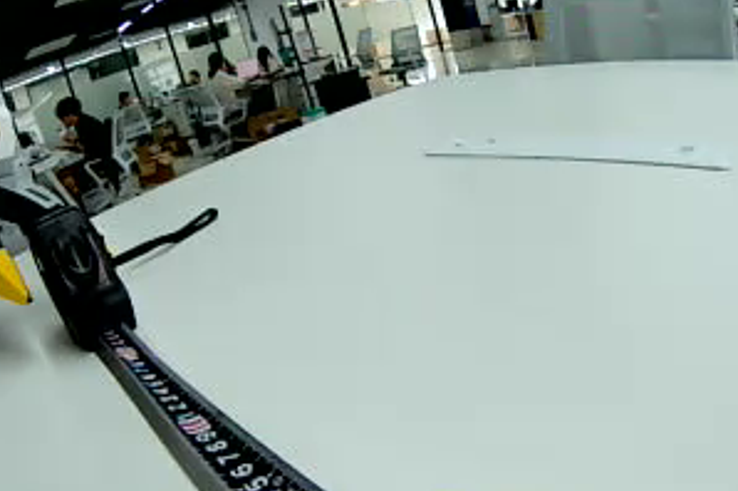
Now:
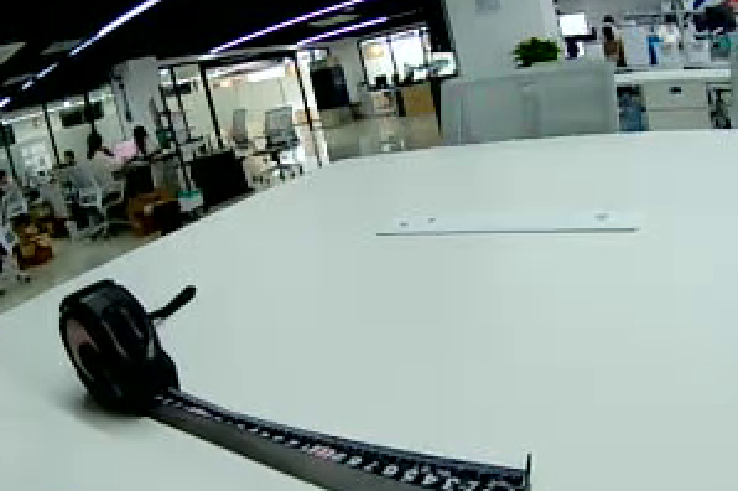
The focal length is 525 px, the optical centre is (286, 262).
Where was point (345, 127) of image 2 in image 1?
[475, 49]
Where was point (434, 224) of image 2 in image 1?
[492, 148]
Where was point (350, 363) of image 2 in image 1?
[308, 313]
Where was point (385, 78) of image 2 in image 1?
[515, 0]
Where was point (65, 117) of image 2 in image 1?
[190, 38]
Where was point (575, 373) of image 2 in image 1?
[568, 371]
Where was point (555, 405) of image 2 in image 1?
[515, 419]
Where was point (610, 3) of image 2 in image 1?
out of view
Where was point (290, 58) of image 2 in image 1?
out of view
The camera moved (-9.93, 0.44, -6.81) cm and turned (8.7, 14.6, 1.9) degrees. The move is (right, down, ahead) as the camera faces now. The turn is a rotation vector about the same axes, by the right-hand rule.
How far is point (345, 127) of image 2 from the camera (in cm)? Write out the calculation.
In image 1: (475, 49)
Lens distortion: too large to triangulate
Estimated depth ≈ 533.6 cm
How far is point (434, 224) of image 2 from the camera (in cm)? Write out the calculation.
In image 1: (492, 148)
Lens distortion: too large to triangulate
Estimated depth ≈ 58.0 cm
